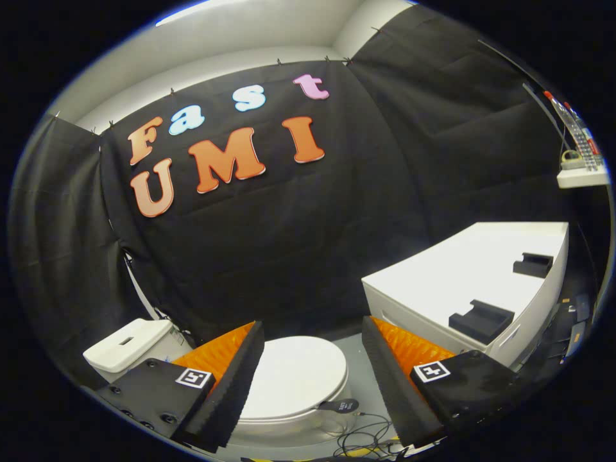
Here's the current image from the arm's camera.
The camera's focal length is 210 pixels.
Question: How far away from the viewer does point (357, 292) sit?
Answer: 4.1 ft.

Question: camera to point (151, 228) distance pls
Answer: 3.6 ft.

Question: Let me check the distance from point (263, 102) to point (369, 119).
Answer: 2.4 ft.

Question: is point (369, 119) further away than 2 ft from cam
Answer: Yes.

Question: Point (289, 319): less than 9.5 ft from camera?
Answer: Yes.

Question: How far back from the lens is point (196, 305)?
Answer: 3.9 ft.

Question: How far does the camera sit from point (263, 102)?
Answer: 3.7 ft.

